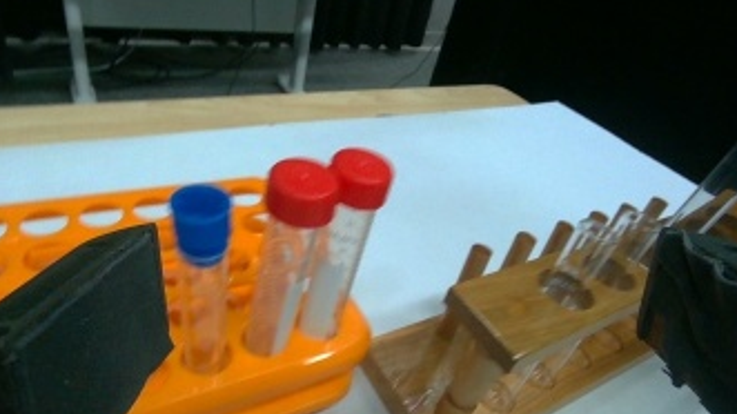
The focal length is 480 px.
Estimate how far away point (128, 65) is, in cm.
179.7
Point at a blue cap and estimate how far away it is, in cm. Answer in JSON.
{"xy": [201, 201], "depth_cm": 13.0}
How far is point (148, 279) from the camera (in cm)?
7.6
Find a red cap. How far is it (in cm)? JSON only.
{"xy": [361, 168], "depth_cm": 15.2}
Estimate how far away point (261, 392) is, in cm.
17.5
